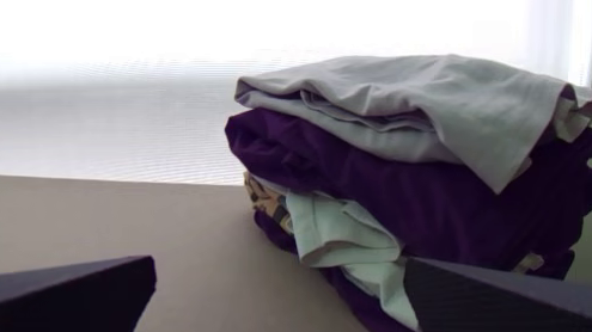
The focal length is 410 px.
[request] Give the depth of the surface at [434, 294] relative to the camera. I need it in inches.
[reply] 3.7 in
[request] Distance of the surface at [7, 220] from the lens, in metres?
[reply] 0.418 m
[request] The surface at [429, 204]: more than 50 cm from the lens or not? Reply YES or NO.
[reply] NO
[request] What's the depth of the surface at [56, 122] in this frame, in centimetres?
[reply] 62.2 cm
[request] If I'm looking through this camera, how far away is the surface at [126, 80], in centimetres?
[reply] 60.9 cm
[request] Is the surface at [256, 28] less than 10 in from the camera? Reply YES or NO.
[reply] NO
